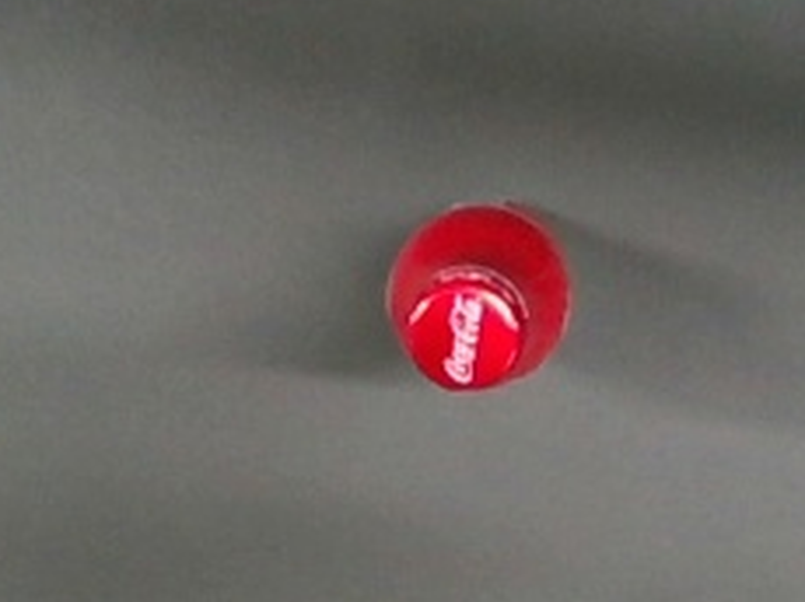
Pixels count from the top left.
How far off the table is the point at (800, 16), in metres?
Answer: 0.000
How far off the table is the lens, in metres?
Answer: 0.492
